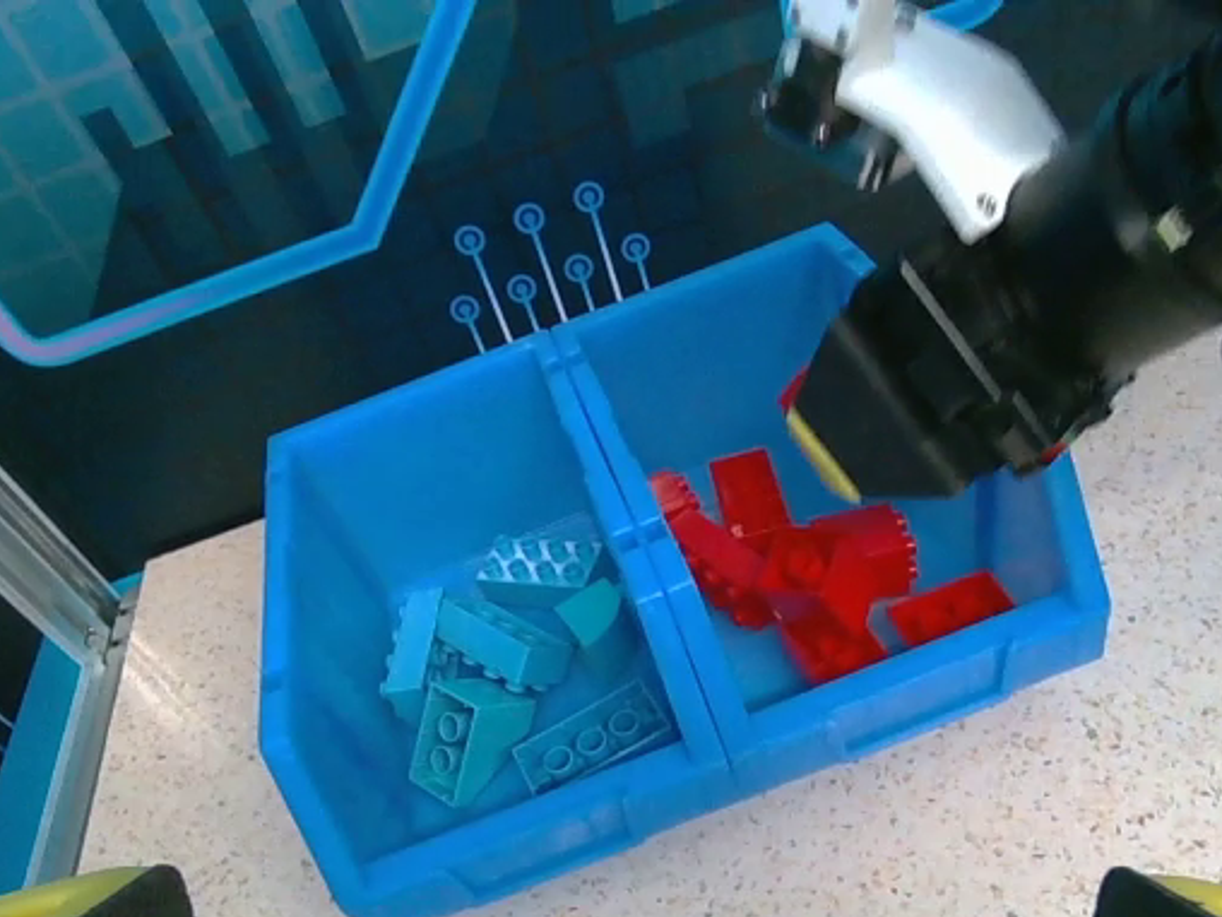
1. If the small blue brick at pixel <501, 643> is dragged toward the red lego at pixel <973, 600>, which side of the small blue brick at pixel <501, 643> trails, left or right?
left
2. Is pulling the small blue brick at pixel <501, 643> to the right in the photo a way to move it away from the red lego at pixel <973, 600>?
no
